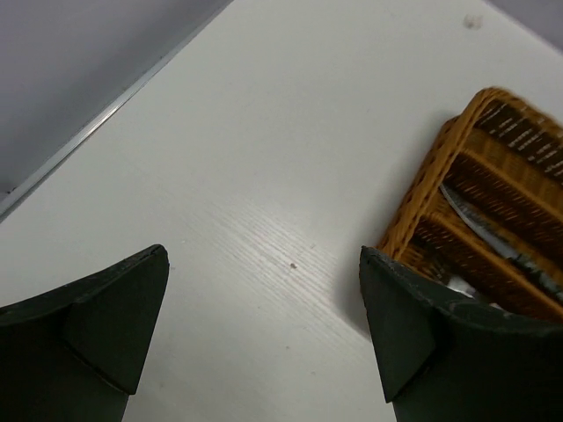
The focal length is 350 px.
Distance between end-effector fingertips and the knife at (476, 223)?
around 335 mm
